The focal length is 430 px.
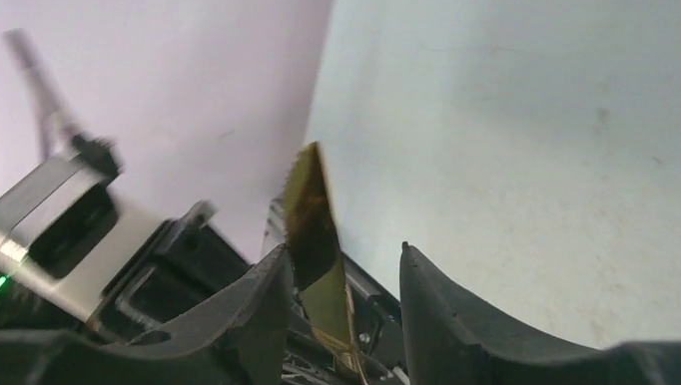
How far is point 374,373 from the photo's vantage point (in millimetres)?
557

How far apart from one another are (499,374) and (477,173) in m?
0.412

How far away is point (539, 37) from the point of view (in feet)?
1.278

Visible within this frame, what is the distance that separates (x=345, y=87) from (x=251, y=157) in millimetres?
265

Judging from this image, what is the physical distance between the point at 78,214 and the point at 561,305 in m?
0.356

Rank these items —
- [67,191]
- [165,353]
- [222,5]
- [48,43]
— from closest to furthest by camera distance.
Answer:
[165,353], [67,191], [48,43], [222,5]

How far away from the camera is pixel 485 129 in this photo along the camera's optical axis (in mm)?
436

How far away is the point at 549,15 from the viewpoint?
383 millimetres

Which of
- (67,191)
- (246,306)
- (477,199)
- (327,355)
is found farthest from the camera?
(477,199)

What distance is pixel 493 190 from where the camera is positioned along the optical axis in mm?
423

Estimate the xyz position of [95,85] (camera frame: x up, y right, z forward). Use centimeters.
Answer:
(16.5, -37.8, 67.2)

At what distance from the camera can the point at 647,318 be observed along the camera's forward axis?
301 millimetres

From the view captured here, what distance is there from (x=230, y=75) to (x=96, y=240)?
612 mm

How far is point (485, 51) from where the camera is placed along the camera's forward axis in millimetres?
442

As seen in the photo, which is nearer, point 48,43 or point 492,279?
point 492,279

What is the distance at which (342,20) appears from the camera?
27.13 inches

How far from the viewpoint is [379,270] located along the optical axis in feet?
1.874

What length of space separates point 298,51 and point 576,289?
25.25 inches

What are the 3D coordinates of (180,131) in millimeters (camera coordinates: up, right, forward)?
(107, -279, 757)

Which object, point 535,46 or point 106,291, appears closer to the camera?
point 106,291

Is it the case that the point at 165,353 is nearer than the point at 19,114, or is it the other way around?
the point at 165,353

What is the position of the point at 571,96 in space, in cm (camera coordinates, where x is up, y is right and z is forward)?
(8.2, 19.7, 36.1)

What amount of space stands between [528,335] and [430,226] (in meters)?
0.427
